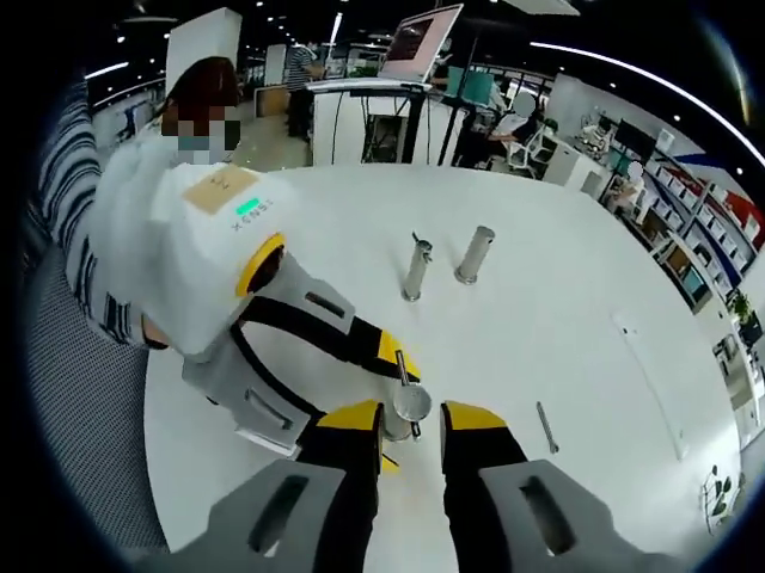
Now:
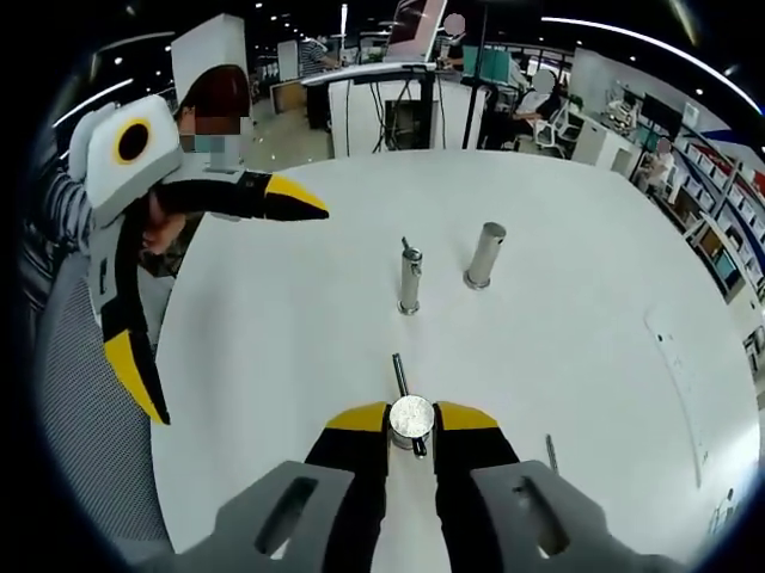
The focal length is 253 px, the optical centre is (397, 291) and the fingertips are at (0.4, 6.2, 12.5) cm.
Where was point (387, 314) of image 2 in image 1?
[392, 300]
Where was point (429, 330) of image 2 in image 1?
[429, 314]
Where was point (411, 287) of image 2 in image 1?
[418, 275]
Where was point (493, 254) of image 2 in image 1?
[483, 253]
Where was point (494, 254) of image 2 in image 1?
[483, 253]
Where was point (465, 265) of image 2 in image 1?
[456, 262]
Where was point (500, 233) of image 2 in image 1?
[490, 235]
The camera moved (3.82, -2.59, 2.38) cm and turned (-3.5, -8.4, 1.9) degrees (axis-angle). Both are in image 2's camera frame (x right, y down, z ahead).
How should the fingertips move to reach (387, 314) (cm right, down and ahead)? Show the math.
Same point in image 1: (392, 300)
Lens distortion: small
With the camera's turn undone = (392, 300) rotated by (3.5, 8.4, -1.9) degrees = (429, 284)
Parallax in x = 429 − 387 = 42 px
Pixels from centre = 429 − 397 = 32 px
Depth = (focal length × move right − pixels from centre × move ahead) ÷ parallax = (253 × 3.82 − 32 × 2.38) ÷ 42 = (966.46 − 76.16) ÷ 42 = 890.3 ÷ 42 = 21.2 cm
Right of the camera = (x − centre x) × depth ÷ focal length = (387 − 397) × 21.2 ÷ 253 = -0.8 cm
Down from the camera = (y − centre y) × depth ÷ focal length = (314 − 291) × 21.2 ÷ 253 = 1.9 cm
Offset = (right, down, depth) − fingertips = (-0.8, 1.9, 21.2) − (0.4, 6.2, 12.5) = (-1.2, -4.3, 8.7) cm
Between the fingers? no
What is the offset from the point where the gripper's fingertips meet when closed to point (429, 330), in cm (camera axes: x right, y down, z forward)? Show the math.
Same point in image 1: (429, 314)
Lens distortion: small
With the camera's turn undone = (429, 314) rotated by (3.5, 8.4, -1.9) degrees = (468, 297)
Parallax in x = 468 − 429 = 39 px
Pixels from centre = 468 − 397 = 71 px
Depth = (focal length × move right − pixels from centre × move ahead) ÷ parallax = (253 × 3.82 − 71 × 2.38) ÷ 39 = (966.46 − 168.98) ÷ 39 = 797.48 ÷ 39 = 20.4 cm
Right of the camera = (x − centre x) × depth ÷ focal length = (429 − 397) × 20.4 ÷ 253 = 2.6 cm
Down from the camera = (y − centre y) × depth ÷ focal length = (330 − 291) × 20.4 ÷ 253 = 3.1 cm
Offset = (right, down, depth) − fingertips = (2.6, 3.1, 20.4) − (0.4, 6.2, 12.5) = (2.2, -3.1, 7.9) cm
Between the fingers? no
